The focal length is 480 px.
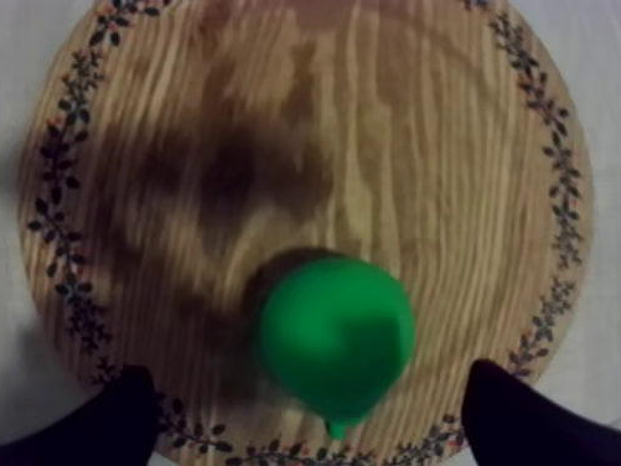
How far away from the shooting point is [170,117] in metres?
0.24

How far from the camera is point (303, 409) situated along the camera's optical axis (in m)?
0.25

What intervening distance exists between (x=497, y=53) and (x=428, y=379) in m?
0.20

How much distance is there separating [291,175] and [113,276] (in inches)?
4.20

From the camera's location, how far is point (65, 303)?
227 millimetres

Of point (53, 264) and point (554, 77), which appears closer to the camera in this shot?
point (53, 264)

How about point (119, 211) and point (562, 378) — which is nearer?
point (119, 211)

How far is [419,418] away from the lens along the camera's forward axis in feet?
0.81

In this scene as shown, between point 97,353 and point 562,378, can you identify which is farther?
point 562,378

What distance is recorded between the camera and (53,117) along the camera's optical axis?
229 mm

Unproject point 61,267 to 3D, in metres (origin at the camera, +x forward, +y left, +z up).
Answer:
(0.227, 0.131, -0.018)

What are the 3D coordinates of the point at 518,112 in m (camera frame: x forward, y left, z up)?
(0.261, -0.124, 0.072)

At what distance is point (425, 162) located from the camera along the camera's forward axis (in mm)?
255

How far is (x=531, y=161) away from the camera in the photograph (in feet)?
0.85

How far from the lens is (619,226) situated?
11.01 inches

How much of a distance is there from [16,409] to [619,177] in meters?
0.42

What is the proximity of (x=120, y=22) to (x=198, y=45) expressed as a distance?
0.05 metres

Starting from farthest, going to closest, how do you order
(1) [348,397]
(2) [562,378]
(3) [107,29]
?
(2) [562,378], (3) [107,29], (1) [348,397]

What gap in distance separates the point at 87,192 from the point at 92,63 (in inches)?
2.87

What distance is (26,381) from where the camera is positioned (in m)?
0.24

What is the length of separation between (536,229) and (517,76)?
0.09 m

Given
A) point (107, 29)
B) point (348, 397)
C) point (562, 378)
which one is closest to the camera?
point (348, 397)

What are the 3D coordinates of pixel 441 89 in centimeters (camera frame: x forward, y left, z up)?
(25.9, -7.5, 8.2)
